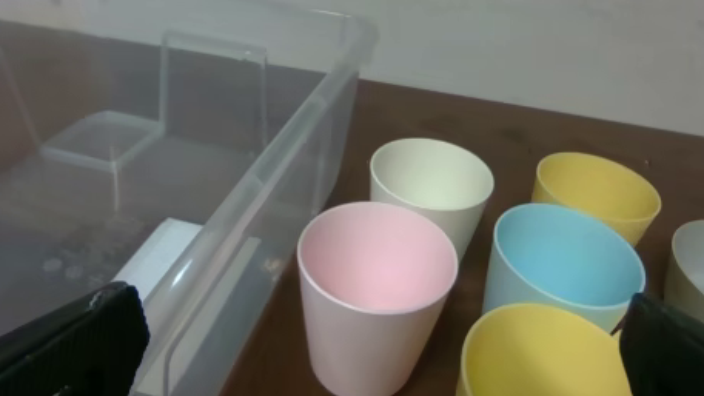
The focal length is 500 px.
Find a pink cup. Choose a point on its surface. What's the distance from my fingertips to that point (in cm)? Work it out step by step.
Where the fingertips would meet: pixel (374, 331), depth ≈ 9.5 cm
Pink cup: pixel (378, 264), depth ≈ 28.3 cm
Forward = object depth − fingertip depth = 28.3 − 9.5 = 18.8 cm
Right of the fingertips ≈ 0.1 cm
Down from the fingertips ≈ 3.1 cm
Total distance = √(forward² + right² + down²) = √(18.8² + 0.1² + 3.1²) = 19.1 cm
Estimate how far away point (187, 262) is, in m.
0.164
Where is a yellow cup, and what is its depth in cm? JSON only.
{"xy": [584, 182], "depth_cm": 35.1}
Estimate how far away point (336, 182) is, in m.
0.436
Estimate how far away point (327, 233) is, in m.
0.260
